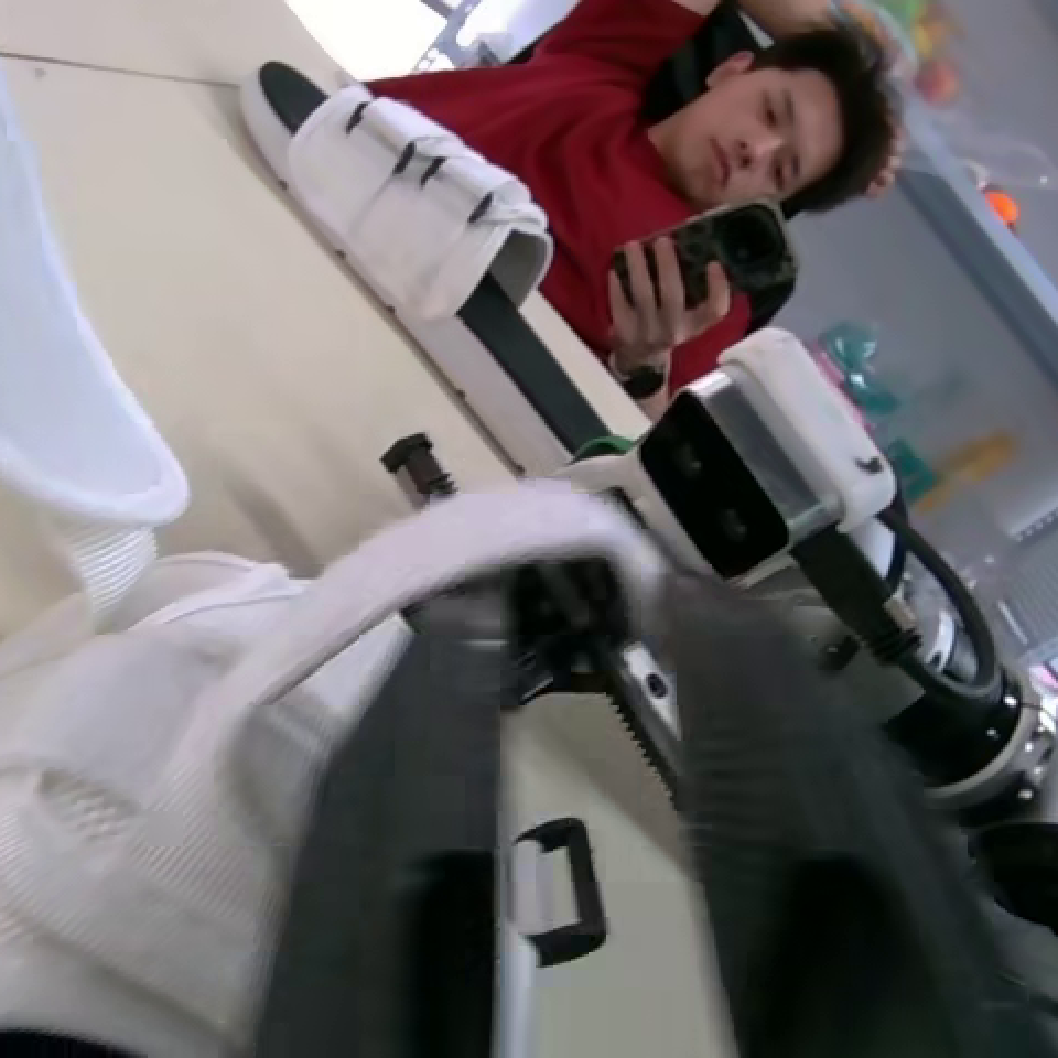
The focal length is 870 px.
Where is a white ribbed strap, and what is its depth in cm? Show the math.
Pixel: (428, 219)
Endpoints: (358, 266), (472, 152)
Size in the image = sqrt((472 - 358)^2 + (266 - 152)^2) = 161 px
Physical size: about 7.3 cm
Distance from the camera = focal length * physical size / size in the image = 870 * 7.3 / 161 = 39.4 cm
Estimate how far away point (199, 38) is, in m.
0.412
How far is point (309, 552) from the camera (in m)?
0.240
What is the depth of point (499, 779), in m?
0.066
